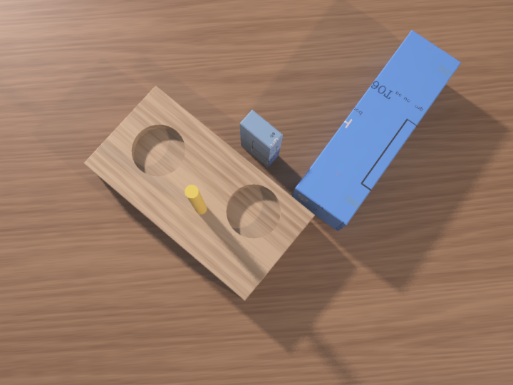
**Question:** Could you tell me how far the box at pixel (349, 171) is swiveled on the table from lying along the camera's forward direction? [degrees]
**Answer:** 33

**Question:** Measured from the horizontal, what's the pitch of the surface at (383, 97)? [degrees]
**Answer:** 0

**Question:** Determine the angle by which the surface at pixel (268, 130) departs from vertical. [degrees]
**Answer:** 90

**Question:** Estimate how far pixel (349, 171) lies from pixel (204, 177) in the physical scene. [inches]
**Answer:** 4

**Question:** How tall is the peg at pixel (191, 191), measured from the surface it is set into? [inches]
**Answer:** 3

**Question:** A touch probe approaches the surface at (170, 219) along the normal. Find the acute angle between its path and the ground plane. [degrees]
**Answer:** 90

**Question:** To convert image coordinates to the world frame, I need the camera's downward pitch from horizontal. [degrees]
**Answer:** 79

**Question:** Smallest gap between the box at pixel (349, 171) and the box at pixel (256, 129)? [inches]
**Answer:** 1

